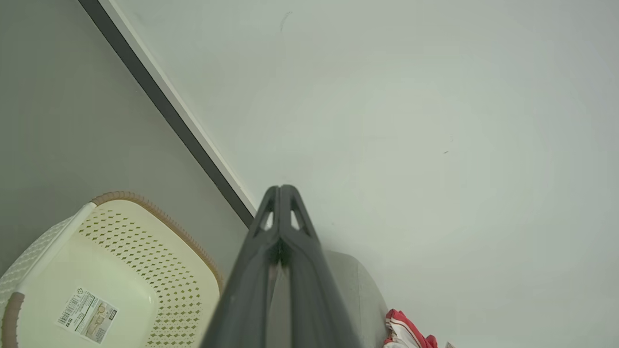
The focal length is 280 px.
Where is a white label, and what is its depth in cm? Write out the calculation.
Position in the image: (88, 316)
Edge pixels: (66, 304), (109, 328)
Apparent size = sqrt((109 - 66)^2 + (328 - 304)^2) = 49 px
Physical size: about 7.6 cm
Distance = focal length * physical size / apparent size = 280 * 7.6 / 49 = 43.4 cm
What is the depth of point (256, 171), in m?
0.706
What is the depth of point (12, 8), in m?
0.419
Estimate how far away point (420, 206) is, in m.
0.711
